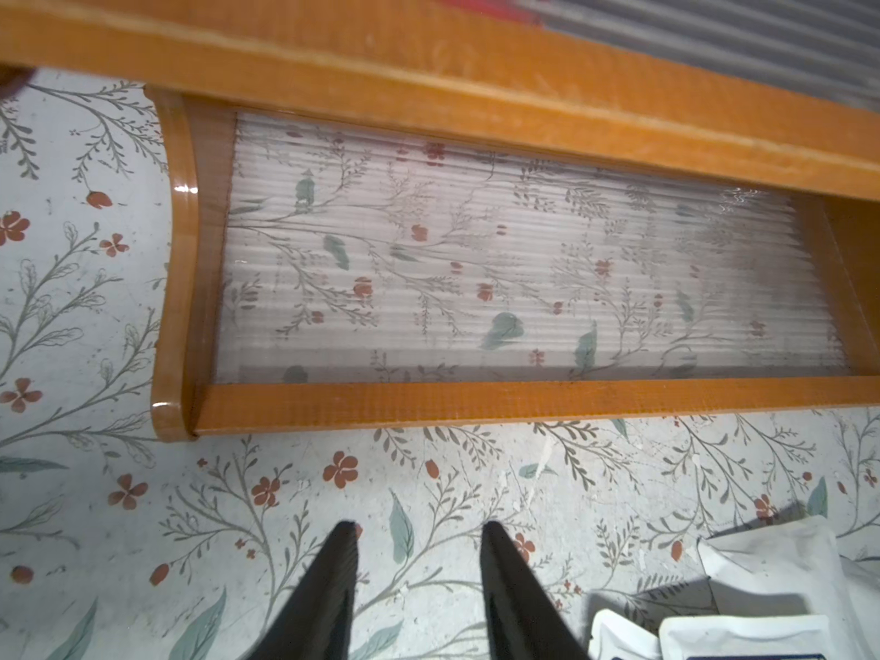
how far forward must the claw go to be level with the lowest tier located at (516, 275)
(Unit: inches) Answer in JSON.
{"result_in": 7}
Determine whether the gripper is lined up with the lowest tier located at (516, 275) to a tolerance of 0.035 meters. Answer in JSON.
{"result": false}
